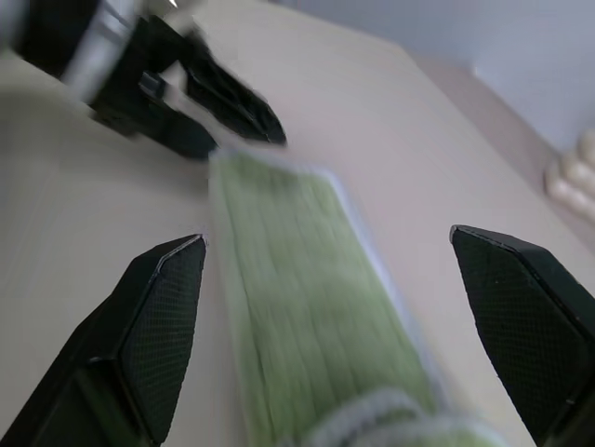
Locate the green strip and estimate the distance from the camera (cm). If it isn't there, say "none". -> (297, 307), 19.7 centimeters
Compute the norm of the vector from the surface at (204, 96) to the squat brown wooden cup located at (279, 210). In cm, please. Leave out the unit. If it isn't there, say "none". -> none
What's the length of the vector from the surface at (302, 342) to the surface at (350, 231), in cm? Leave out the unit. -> 9.9
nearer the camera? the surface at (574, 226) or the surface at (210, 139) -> surface at (210, 139)
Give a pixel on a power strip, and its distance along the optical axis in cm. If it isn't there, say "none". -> none
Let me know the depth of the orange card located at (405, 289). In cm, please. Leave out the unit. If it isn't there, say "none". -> none
